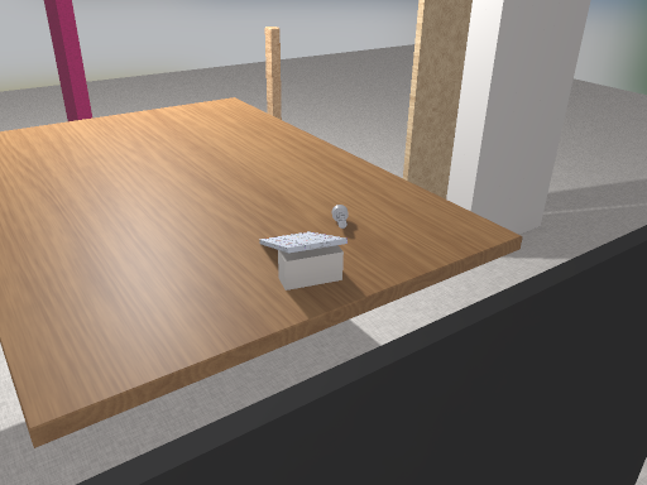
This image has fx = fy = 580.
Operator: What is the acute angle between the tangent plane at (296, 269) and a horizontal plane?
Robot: 90°.
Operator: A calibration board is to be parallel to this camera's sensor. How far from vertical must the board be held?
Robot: 29°.
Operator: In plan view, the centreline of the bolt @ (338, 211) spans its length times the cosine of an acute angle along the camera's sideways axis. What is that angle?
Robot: 86°.
